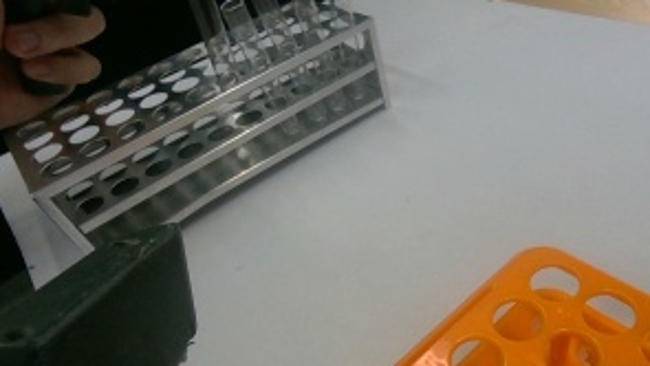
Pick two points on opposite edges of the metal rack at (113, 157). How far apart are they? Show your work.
Real span ≈ 24.2 cm
Edges: (36, 202), (374, 46)
Span in pixels = sqrt((374 - 36)^2 + (202 - 46)^2) = 372 px
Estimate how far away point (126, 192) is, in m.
0.299
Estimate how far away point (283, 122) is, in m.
0.343
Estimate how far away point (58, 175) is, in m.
0.268
